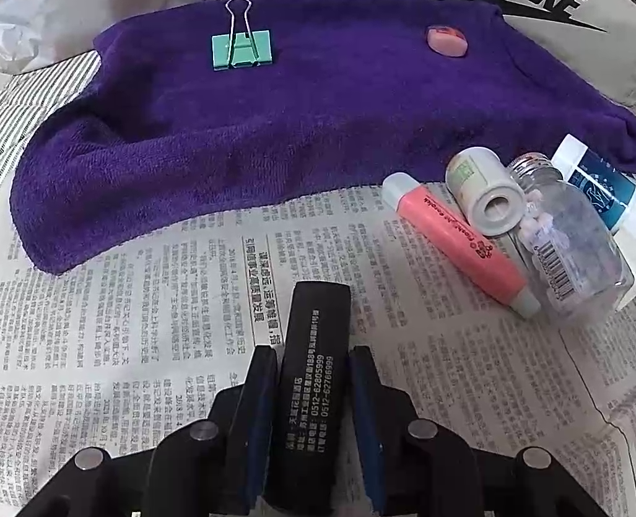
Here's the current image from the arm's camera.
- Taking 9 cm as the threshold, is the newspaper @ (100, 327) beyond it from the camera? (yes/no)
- yes
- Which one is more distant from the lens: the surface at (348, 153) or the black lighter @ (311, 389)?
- the surface at (348, 153)
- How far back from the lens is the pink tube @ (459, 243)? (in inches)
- 5.8 in
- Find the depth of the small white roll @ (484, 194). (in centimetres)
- 14.4 cm
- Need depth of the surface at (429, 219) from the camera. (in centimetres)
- 15.6 cm
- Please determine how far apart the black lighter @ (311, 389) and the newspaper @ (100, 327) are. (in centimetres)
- 8.5 cm
